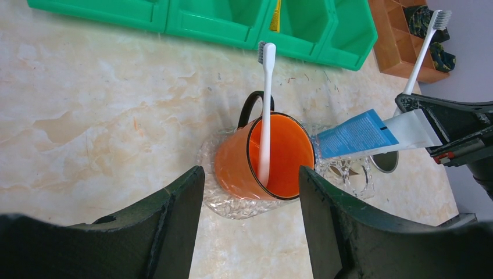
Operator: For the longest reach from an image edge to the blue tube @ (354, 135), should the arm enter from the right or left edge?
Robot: Left.
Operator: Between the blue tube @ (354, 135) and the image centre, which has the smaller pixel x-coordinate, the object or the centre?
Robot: The centre.
